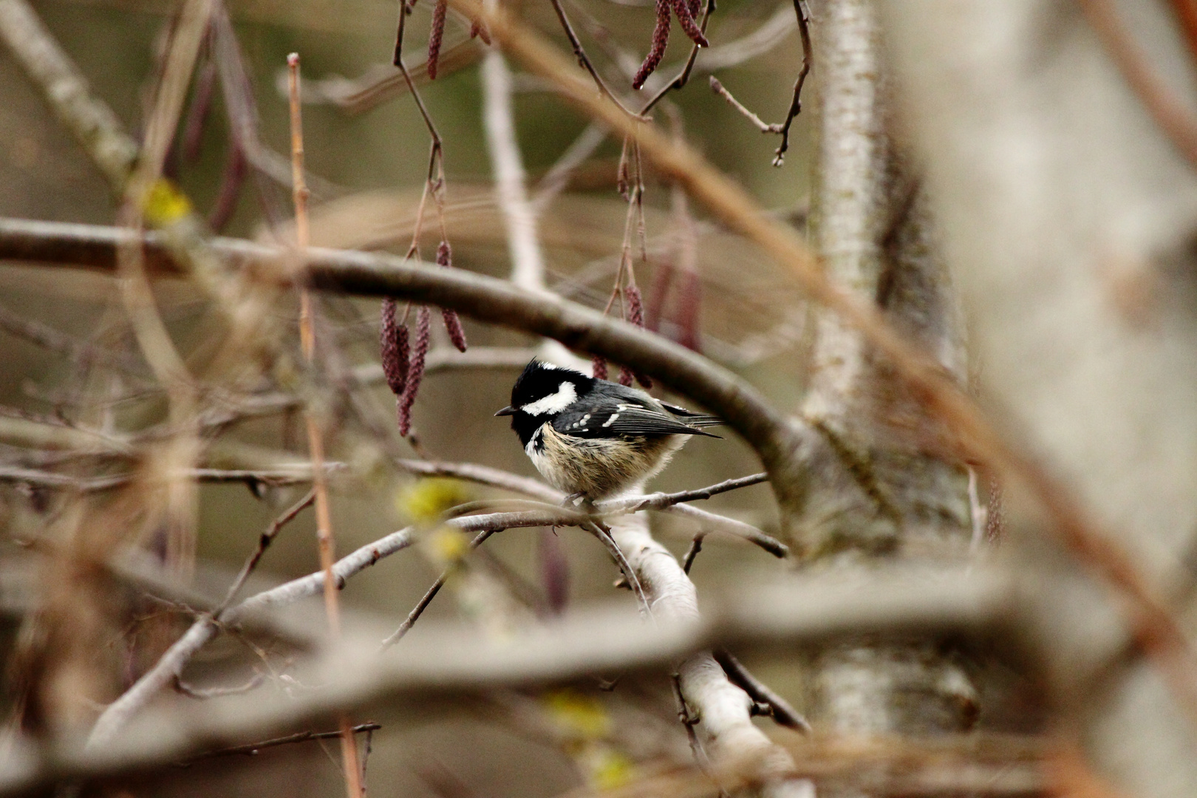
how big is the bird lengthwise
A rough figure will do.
That's around 100 mm.
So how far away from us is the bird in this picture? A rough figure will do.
Close to 601 mm.
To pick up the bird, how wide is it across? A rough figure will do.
Roughly 53 mm.
